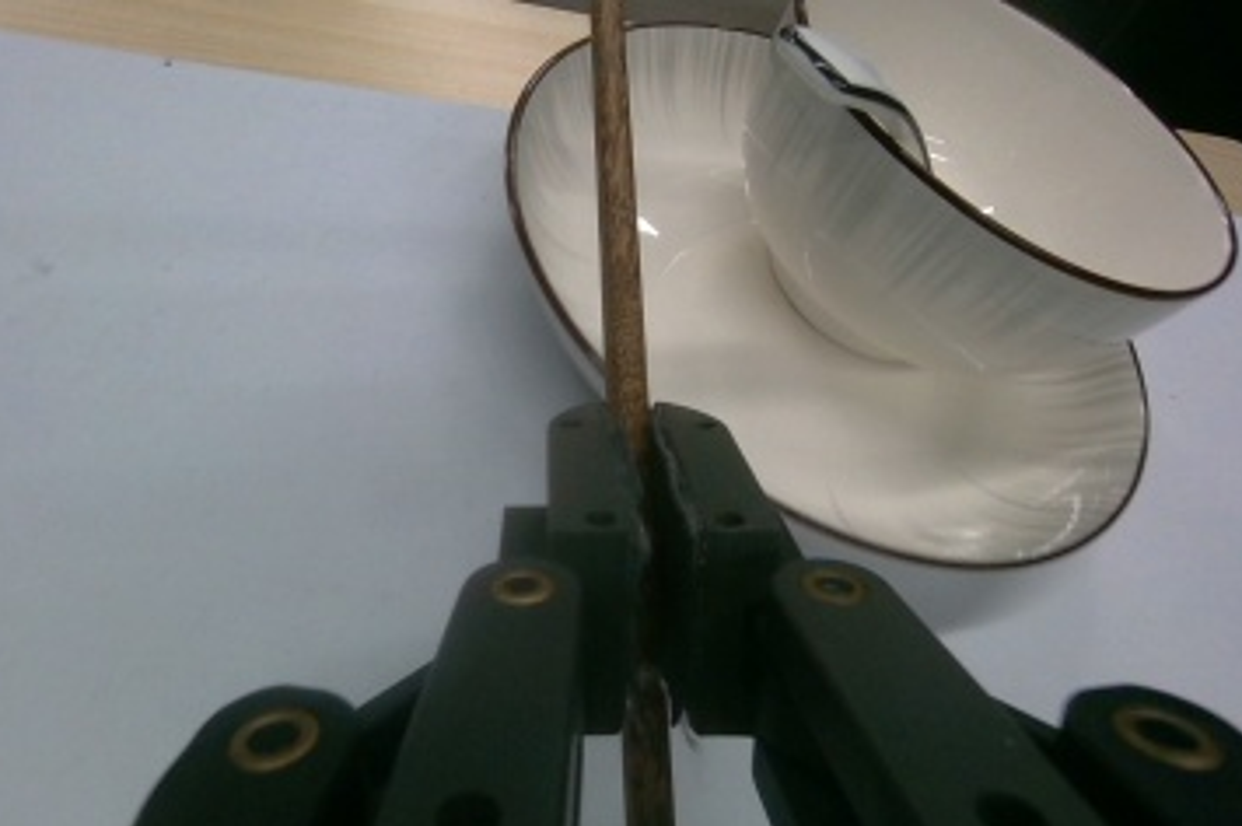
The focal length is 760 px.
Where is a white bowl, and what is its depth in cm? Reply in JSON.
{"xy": [995, 264], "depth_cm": 14.5}
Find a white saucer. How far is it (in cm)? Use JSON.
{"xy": [956, 470], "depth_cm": 19.5}
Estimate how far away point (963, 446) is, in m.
0.201
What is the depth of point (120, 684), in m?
0.125
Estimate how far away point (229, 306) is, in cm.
16.9
